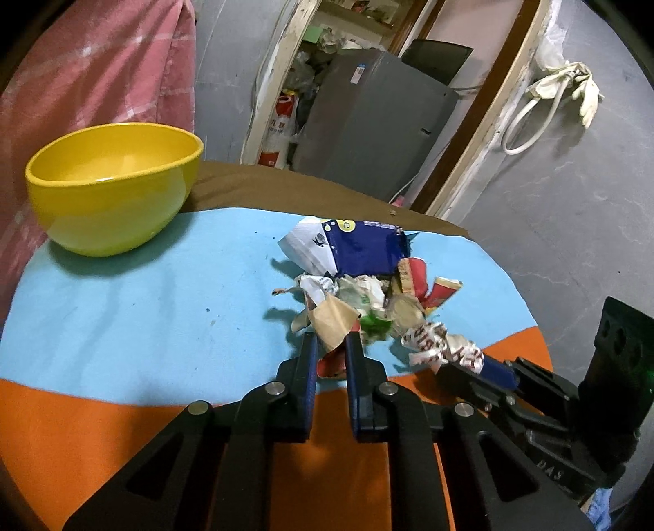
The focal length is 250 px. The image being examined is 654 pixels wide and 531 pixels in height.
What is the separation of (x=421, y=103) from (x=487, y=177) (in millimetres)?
446

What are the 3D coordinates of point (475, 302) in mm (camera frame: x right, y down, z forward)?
(154, 29, 229)

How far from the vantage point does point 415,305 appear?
0.169m

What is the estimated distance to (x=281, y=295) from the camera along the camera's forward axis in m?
0.158

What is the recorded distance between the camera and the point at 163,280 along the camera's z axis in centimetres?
12.9

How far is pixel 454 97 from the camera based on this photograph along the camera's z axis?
0.856 metres

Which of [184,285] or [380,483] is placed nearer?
[380,483]

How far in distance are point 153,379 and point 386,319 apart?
13.8cm

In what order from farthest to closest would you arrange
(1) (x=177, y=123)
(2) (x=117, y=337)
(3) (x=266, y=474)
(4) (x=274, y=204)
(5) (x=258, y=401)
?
(1) (x=177, y=123), (4) (x=274, y=204), (2) (x=117, y=337), (5) (x=258, y=401), (3) (x=266, y=474)

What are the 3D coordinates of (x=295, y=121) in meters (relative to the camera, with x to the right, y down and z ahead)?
(-0.201, -0.947, 1.321)

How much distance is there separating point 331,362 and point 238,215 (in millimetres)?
138

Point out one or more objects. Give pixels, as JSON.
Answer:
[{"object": "yellow bowl", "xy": [110, 188]}]

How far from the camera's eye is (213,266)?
0.496 ft

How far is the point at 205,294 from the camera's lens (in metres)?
0.135

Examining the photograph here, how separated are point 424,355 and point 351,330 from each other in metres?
0.055

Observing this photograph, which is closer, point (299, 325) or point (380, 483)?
point (380, 483)

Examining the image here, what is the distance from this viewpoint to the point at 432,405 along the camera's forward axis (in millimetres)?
72

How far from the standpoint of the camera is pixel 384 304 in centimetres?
16.1
